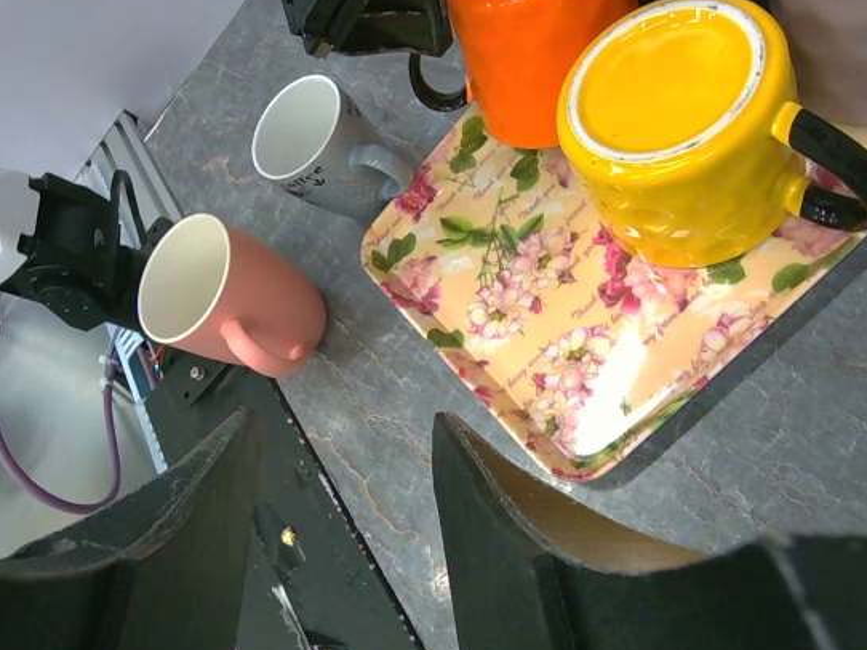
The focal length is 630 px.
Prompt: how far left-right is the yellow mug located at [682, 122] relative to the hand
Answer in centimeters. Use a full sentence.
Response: The left/right displacement of the yellow mug located at [682, 122] relative to the tool tip is 12.3 centimeters right.

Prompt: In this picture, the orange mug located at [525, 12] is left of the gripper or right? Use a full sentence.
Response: The lateral correction needed for the orange mug located at [525, 12] is to the right.

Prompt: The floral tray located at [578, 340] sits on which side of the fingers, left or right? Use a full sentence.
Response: In the photo, the floral tray located at [578, 340] is found to the right of the gripper.

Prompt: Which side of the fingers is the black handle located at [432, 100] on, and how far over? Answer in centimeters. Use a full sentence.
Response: The sideways correction needed to align the end effector with the black handle located at [432, 100] is 5.0 centimeters right.

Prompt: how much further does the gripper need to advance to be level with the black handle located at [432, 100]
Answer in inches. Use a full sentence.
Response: Projected onto the approach axis, the distance from the fingertips to the black handle located at [432, 100] comes to 10.3 inches.

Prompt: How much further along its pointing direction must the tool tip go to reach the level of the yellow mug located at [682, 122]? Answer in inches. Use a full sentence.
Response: The axial distance from the jaws to the yellow mug located at [682, 122] is 5.0 inches.

